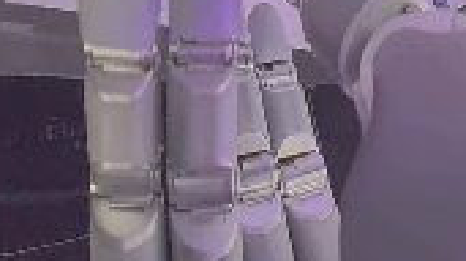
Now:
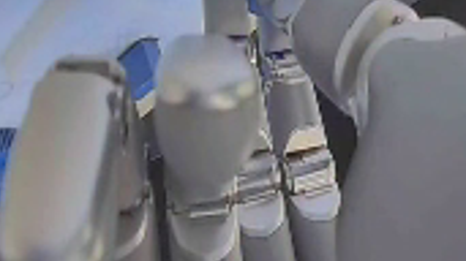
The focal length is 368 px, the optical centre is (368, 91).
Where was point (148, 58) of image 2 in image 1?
out of view
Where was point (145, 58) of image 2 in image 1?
out of view
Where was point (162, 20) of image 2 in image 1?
out of view
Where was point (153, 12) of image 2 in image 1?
out of view
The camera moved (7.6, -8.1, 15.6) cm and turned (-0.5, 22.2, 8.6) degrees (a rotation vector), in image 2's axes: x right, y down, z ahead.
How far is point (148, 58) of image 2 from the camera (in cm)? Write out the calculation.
Same point in image 1: out of view, so can't triangulate
Depth by eye ≈ 15.1 cm
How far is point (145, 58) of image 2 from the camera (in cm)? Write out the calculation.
Same point in image 1: out of view, so can't triangulate
Depth by eye ≈ 15.0 cm
